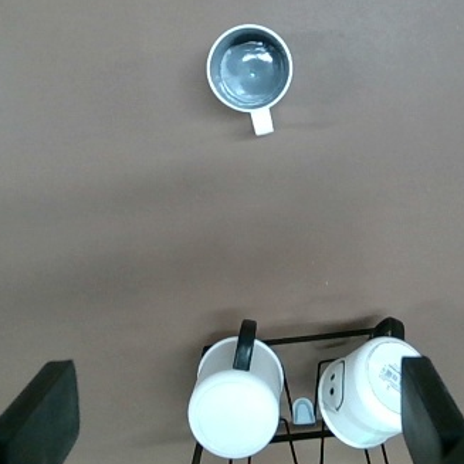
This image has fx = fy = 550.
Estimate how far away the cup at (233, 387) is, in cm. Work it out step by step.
Actual size ~ 7.8 cm
Edge pixels: (198, 379), (278, 399)
Apparent size = sqrt((278 - 198)**2 + (399 - 379)**2) = 82 px
Depth = focal length * actual size / apparent size = 550 * 7.8 / 82 = 52.3 cm
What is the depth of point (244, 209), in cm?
63.6
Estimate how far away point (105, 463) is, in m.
0.678
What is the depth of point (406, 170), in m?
0.629
